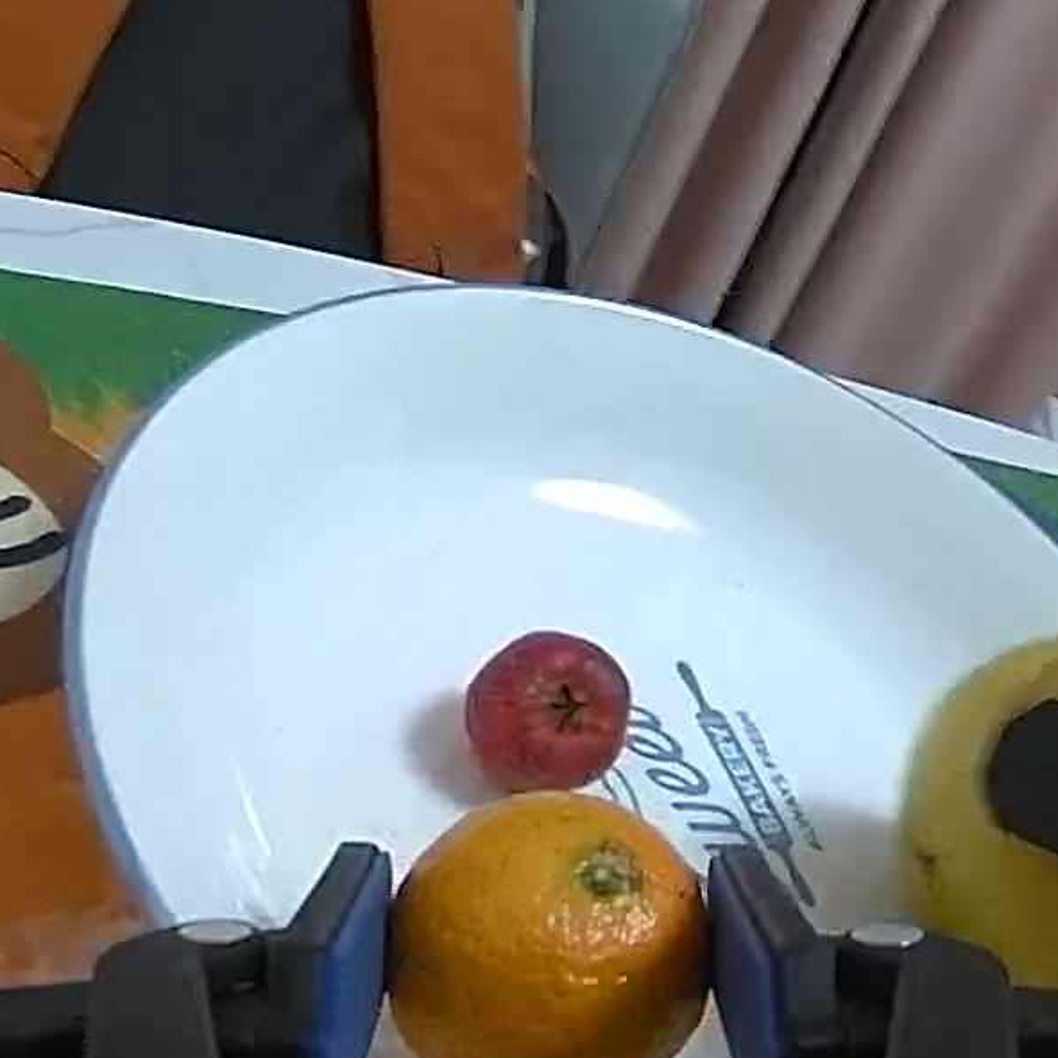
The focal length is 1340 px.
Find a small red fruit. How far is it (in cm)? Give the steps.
Position in the image: (545, 720)
Endpoints: (464, 710), (631, 710)
Size in pixels = 631 - 464 = 167 px
Physical size: about 2.6 cm
Distance from the camera = focal length * physical size / size in pixels = 1340 * 2.6 / 167 = 20.9 cm
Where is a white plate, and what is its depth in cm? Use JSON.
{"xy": [394, 486], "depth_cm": 24.0}
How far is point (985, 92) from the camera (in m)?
1.468
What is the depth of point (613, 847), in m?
0.133
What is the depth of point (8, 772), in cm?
19.2
